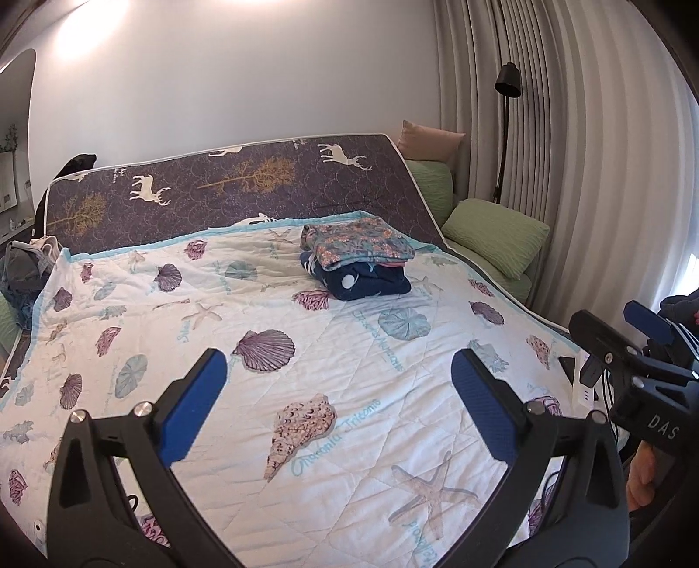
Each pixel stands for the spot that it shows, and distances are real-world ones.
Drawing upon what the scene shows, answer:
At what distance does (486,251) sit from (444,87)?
1153 mm

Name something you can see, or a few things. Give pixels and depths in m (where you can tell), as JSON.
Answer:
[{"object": "shell-print quilt", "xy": [306, 385], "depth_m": 0.373}, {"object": "power strip", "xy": [586, 389]}, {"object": "floor lamp", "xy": [507, 78], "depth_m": 0.751}, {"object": "dark deer-print mattress", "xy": [240, 183], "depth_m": 1.083}]

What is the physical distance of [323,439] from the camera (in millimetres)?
283

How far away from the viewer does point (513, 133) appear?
3.316ft

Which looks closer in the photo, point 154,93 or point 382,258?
point 382,258

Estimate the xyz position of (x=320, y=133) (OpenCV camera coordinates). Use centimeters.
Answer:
(-9.9, -77.0, 130.6)

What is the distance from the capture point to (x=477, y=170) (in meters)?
1.318

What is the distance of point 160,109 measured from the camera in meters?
0.938

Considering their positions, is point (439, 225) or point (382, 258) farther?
point (439, 225)

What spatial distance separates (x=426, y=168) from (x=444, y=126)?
462 mm

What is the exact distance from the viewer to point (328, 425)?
30.3 cm

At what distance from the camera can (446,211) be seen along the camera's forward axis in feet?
4.539

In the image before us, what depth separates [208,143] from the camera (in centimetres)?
112.9

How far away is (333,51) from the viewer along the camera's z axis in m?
1.093

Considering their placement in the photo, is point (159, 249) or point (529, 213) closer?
point (159, 249)

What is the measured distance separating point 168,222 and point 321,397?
99.0cm

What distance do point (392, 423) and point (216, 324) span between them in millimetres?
399

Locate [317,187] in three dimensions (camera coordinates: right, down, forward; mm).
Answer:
(-95, -396, 1144)
